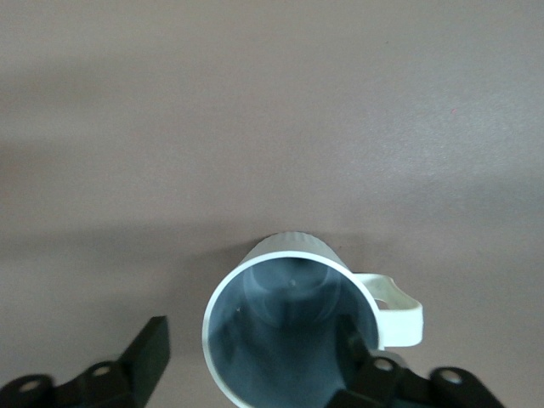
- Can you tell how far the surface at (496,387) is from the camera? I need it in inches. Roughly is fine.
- 9 in.
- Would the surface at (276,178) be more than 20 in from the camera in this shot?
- No.
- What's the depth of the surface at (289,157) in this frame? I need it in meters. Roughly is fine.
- 0.24 m.
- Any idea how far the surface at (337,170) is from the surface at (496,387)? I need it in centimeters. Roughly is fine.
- 20 cm.
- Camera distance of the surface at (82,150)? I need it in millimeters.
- 245 mm.
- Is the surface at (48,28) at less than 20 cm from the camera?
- No.
